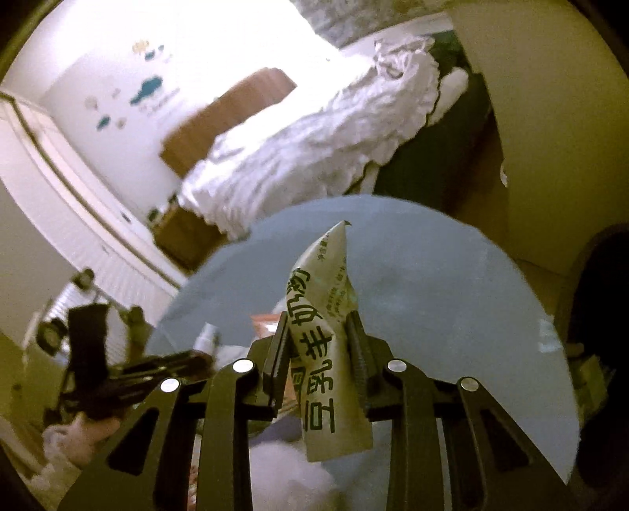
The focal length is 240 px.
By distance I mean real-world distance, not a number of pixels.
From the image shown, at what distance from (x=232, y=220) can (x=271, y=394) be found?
0.978 m

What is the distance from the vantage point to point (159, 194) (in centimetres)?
202.0

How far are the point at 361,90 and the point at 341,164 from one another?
99.6cm

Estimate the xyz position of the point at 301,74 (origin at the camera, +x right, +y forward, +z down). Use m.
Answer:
(-0.156, 2.084, -2.042)

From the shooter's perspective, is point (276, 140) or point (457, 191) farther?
point (276, 140)

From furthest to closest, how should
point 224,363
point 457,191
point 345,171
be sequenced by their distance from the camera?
point 457,191, point 345,171, point 224,363

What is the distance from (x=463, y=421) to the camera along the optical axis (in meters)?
0.053

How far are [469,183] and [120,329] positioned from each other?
146.4 centimetres

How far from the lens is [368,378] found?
7.4cm

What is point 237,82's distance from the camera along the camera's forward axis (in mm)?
1947

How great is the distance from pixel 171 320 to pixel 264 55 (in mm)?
2924

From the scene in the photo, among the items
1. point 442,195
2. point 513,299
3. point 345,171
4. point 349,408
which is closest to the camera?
point 349,408

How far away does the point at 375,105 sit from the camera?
64.9cm

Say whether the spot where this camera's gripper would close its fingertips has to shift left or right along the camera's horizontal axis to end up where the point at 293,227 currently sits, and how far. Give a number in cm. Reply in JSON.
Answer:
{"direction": "left", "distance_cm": 3.1}

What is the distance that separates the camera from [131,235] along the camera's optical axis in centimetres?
137.5

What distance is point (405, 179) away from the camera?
2.016 feet

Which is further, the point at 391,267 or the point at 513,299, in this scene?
the point at 391,267

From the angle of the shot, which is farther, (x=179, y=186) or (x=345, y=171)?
(x=179, y=186)

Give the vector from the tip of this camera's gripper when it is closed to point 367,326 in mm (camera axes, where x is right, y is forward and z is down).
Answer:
(38, 47, 11)

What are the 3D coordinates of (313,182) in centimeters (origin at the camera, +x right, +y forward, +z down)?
(-0.7, 54.9, -18.7)

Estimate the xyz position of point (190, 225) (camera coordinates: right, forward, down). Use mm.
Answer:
(-1092, 1913, -322)

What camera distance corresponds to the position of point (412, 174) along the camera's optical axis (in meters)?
0.625

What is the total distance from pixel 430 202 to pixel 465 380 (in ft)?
2.429

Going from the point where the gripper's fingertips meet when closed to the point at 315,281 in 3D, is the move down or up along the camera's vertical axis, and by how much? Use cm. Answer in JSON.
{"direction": "up", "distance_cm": 2.8}

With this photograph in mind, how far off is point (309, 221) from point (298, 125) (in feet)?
4.186

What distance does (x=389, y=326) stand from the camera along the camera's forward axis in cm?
16.5

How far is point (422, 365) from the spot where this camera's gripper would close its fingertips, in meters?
0.072
